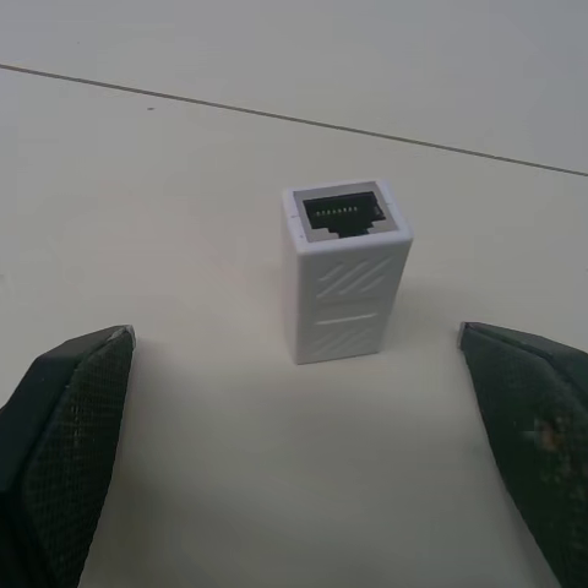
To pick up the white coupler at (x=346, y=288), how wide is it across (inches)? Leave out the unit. 0.8
